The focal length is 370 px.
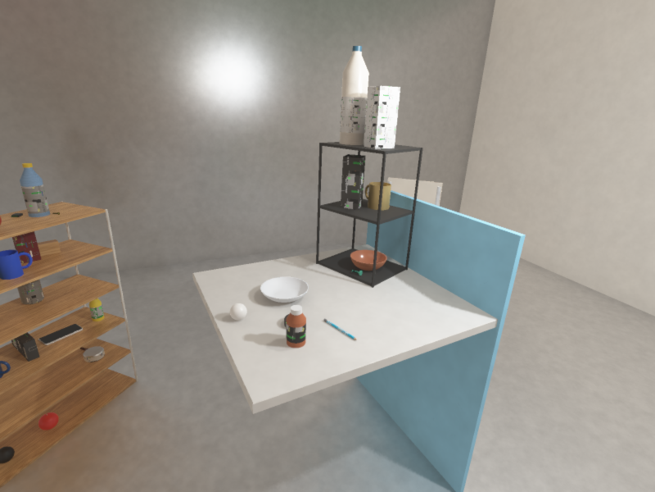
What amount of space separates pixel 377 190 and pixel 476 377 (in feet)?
2.39

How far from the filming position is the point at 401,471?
1487mm

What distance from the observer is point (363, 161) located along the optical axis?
1.34 metres

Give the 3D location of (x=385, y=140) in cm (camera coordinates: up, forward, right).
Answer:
(34.2, 119.9, 18.8)

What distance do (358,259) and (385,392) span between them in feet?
2.36

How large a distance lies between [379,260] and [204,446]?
107.8 centimetres

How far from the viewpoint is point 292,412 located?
68.94 inches

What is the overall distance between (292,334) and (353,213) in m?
0.53

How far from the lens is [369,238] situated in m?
1.69

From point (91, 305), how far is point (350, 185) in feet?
4.37

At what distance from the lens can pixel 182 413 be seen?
171.7cm

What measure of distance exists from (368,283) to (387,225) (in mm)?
345

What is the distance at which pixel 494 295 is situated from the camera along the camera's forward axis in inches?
44.75

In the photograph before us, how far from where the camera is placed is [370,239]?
1.69m

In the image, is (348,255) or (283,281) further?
(348,255)

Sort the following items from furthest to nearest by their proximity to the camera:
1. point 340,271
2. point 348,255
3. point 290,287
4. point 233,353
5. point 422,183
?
point 422,183 > point 348,255 > point 340,271 > point 290,287 > point 233,353

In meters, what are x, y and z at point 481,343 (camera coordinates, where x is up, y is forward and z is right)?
(-0.318, 1.207, 0.503)

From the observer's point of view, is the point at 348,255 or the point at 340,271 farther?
the point at 348,255

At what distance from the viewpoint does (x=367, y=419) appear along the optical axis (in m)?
1.73

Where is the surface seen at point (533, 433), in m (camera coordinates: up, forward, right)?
(-0.857, 1.688, 0.943)

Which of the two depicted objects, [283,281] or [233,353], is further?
[283,281]

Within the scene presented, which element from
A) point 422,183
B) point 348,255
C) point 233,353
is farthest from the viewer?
point 422,183

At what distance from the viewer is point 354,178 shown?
1.33 m
